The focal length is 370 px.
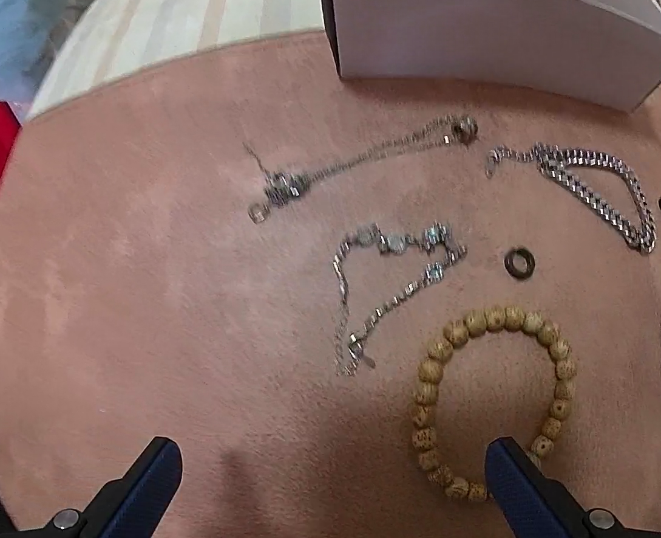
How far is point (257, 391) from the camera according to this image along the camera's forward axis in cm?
14.1

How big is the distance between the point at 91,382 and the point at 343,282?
13.1 cm

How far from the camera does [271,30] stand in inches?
7.57

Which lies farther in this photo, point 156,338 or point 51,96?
point 51,96

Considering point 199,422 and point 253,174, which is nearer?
point 199,422

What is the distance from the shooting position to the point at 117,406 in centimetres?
14.5

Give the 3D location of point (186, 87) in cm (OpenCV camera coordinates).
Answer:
(-8.2, -10.8, 18.6)

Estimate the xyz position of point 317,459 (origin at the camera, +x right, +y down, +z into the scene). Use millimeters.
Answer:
(-5, 74, 132)

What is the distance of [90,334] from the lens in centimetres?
15.5

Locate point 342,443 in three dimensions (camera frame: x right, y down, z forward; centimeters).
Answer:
(0.5, 6.7, 13.3)

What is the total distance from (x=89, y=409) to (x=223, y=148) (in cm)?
14.4

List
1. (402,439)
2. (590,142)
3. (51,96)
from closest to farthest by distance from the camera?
(402,439), (590,142), (51,96)

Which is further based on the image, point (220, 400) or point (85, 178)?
point (85, 178)

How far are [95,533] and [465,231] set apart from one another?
0.161m

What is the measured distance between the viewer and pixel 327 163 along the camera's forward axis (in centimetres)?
16.3

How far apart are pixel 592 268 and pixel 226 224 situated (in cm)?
16.7

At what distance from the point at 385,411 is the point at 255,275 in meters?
0.076

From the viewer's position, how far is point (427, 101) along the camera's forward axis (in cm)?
16.8

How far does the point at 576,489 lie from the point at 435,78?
0.682 feet

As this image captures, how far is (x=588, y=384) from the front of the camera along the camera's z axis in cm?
12.8

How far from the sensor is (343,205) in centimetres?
15.7

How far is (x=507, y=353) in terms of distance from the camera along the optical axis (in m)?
0.135

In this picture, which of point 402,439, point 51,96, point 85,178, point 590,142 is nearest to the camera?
point 402,439
